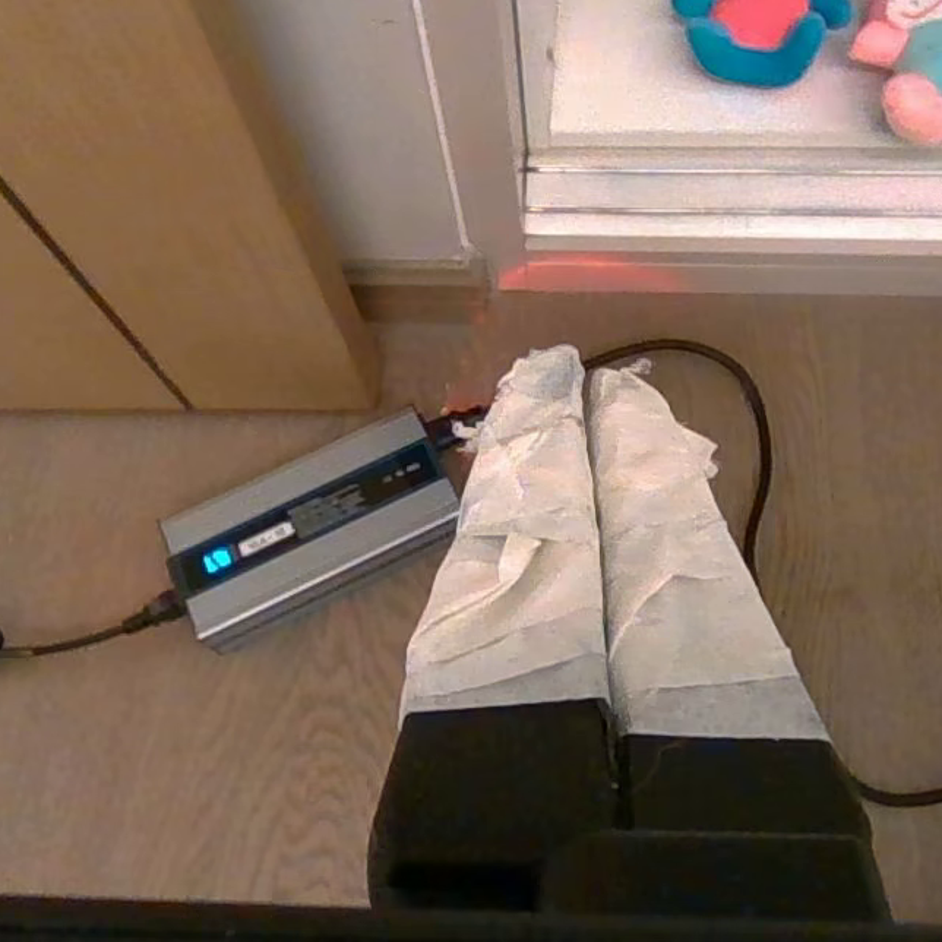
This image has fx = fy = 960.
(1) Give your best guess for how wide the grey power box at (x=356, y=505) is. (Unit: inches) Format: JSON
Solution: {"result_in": 4.2}
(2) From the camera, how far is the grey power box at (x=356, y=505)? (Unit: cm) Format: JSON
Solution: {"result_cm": 72.3}
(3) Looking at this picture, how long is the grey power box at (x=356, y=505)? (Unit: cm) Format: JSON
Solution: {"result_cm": 21.6}
